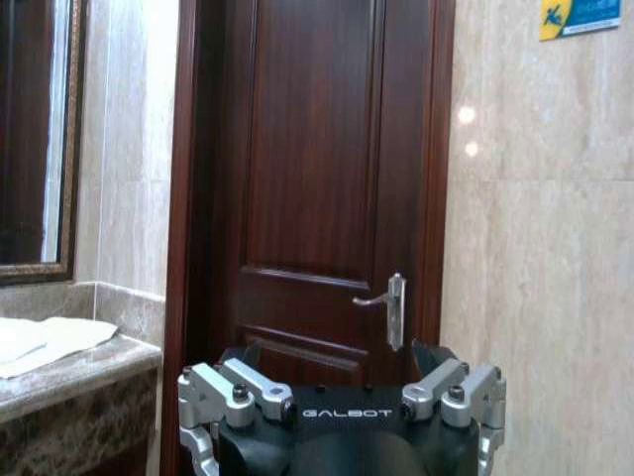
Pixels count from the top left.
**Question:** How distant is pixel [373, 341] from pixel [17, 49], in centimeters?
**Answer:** 207.1

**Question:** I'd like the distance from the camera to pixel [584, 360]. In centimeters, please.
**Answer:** 59.1

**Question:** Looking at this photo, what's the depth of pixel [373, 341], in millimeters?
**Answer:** 858

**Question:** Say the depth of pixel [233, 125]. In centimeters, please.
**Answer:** 106.7

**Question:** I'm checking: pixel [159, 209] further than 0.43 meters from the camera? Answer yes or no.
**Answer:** Yes

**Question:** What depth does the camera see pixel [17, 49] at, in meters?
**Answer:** 1.633

